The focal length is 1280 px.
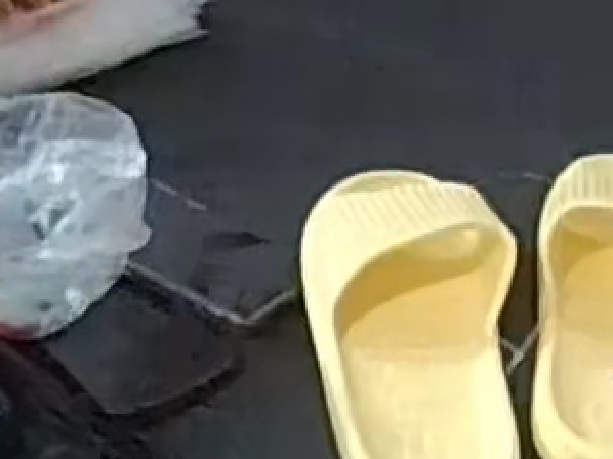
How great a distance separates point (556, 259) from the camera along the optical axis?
705 mm

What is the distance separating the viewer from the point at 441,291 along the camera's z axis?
676 millimetres

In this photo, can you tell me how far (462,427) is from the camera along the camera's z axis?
2.031ft

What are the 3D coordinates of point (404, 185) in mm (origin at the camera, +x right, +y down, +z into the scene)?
(57, -26, 743)

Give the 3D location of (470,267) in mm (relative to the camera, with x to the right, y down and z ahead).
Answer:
(88, 20, 685)

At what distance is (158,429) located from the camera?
0.64 meters

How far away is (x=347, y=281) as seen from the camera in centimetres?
68.1

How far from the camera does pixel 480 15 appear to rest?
1.12 metres

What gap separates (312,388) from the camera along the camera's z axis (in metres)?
0.65

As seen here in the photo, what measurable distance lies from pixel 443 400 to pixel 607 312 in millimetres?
109

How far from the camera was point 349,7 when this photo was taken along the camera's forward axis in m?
1.12

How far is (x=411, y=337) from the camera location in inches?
25.96

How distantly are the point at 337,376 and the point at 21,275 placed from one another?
0.547ft

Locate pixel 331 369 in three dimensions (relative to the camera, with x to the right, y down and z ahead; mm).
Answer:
(12, 71, 651)
